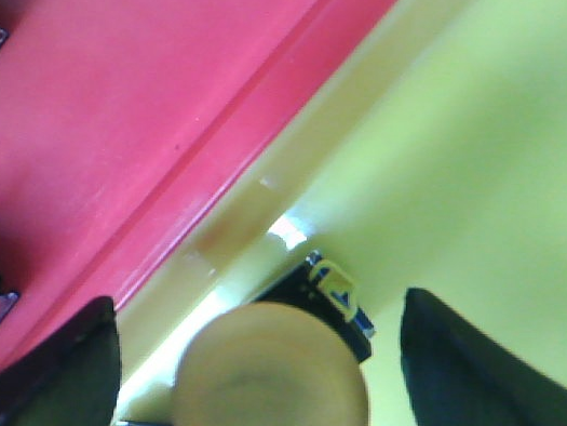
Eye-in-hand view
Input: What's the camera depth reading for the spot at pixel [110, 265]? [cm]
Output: 15.1 centimetres
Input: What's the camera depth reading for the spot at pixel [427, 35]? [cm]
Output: 16.5 centimetres
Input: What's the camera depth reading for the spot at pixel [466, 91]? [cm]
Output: 16.8 centimetres
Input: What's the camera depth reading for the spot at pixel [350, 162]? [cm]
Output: 17.3 centimetres
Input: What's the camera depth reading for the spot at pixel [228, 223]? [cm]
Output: 16.1 centimetres
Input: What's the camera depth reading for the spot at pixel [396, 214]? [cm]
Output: 17.2 centimetres
